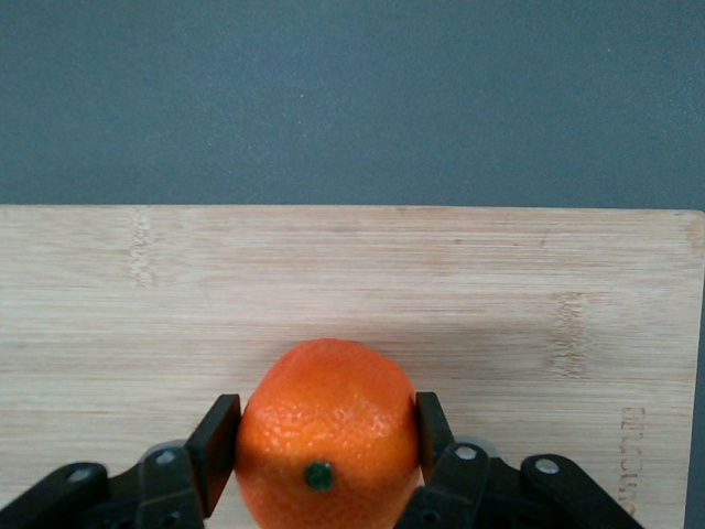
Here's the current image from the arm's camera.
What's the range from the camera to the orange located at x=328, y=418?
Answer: 13.4 centimetres.
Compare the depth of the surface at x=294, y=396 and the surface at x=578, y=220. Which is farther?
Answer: The surface at x=578, y=220.
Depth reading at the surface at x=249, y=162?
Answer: 19.2 centimetres.
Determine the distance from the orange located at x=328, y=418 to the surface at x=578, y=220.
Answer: 13.0 centimetres.
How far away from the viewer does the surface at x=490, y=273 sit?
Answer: 18.1 centimetres.
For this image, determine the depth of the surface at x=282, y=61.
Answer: 18.8 centimetres.
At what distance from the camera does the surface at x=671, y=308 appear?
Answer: 18.0 centimetres.
